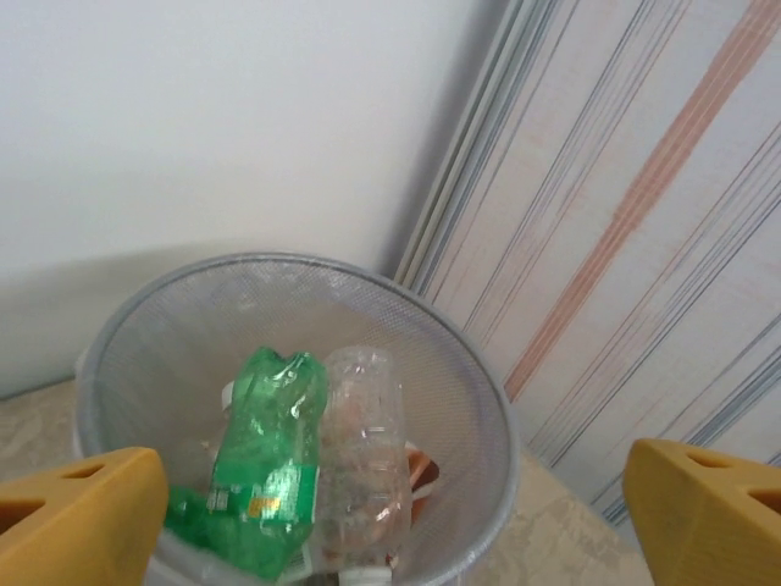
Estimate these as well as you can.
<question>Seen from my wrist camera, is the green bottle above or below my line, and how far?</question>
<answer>15.2cm down</answer>
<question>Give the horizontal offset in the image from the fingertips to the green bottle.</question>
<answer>7.3cm left</answer>
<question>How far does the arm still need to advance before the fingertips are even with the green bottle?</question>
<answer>Approx. 10.6cm</answer>
